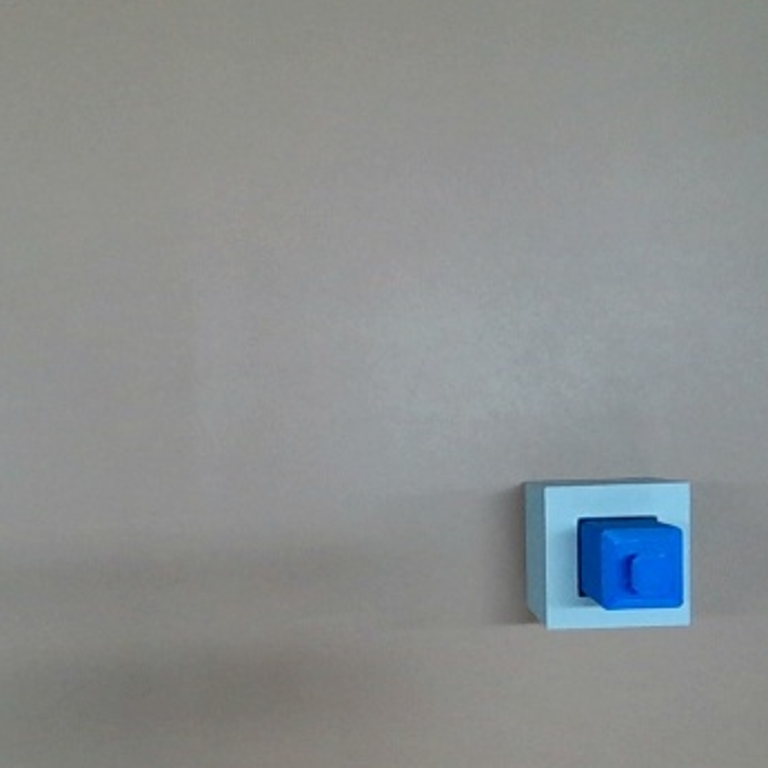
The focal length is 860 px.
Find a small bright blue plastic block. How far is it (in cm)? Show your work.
Position in the image: (631, 556)
Edge pixels: (580, 563), (682, 563)
Size in pixels = 682 - 580 = 102 px
True size ≈ 6.0 cm
Distance from the camera = focal length × true size / size in pixels = 860 × 6.0 / 102 = 50.6 cm
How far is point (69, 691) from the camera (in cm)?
62.6
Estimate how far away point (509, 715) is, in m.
0.62
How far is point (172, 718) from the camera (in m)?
0.63
